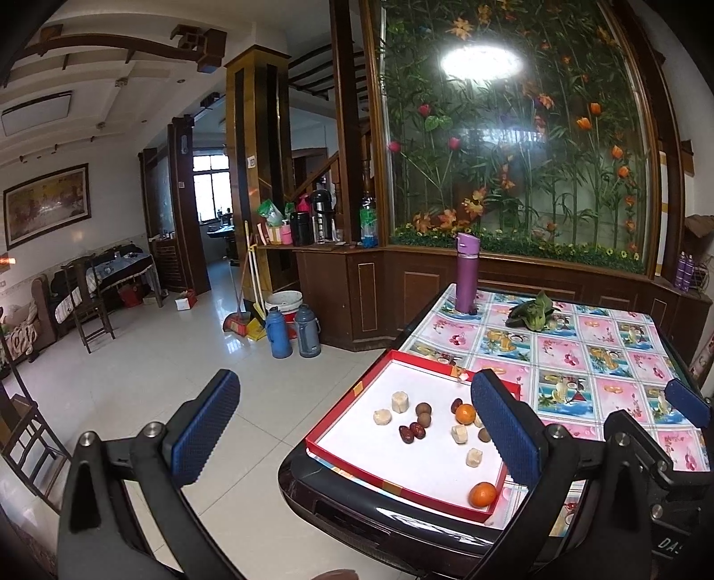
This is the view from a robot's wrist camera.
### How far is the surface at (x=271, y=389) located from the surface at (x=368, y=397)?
1.29 metres

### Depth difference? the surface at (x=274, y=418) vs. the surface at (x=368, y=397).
0.89 metres

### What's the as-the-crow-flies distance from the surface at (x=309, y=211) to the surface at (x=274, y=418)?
1.42 metres

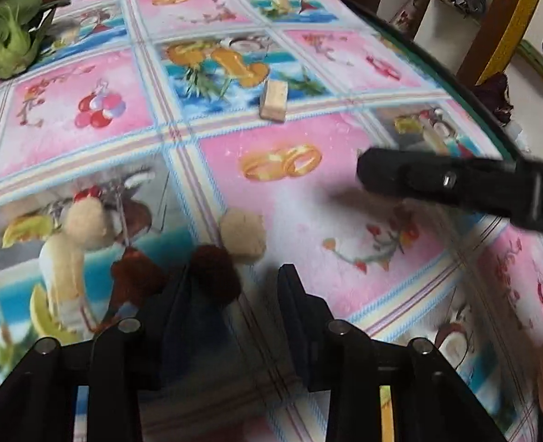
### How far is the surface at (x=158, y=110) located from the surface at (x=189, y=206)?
0.08 metres

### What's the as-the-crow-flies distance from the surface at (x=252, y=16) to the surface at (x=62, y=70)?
0.22 metres

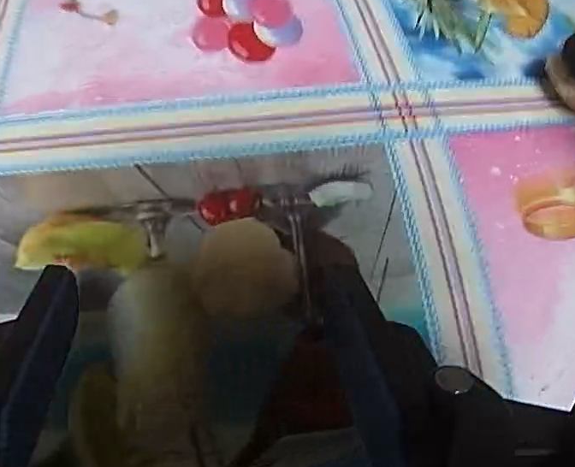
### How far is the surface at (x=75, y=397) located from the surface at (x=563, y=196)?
0.15 metres

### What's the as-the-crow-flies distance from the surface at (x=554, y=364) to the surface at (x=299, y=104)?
0.11 metres

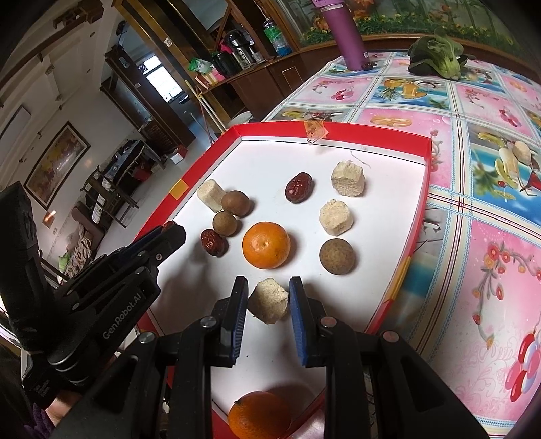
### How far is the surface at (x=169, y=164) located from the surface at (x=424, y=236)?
3.61 metres

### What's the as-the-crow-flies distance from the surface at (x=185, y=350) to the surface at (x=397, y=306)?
0.11 metres

